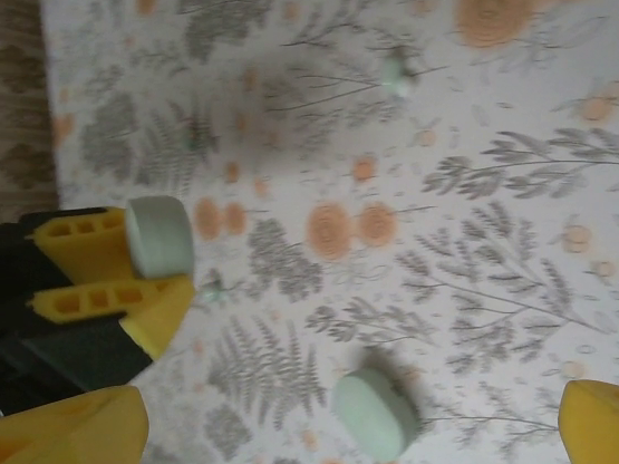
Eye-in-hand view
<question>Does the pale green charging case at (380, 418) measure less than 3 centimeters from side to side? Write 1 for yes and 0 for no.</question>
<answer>0</answer>
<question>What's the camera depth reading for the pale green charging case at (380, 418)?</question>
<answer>26.8 centimeters.</answer>
